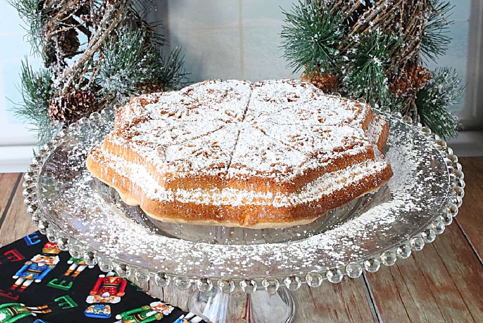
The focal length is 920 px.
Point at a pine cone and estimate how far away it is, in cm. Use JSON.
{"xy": [72, 106], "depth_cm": 88.7}
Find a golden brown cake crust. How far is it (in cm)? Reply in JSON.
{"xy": [244, 152], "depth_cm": 67.0}
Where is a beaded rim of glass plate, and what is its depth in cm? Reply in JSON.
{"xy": [248, 281], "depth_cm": 59.1}
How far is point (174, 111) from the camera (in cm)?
73.1
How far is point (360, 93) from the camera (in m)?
0.858
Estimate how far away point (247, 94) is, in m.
0.773
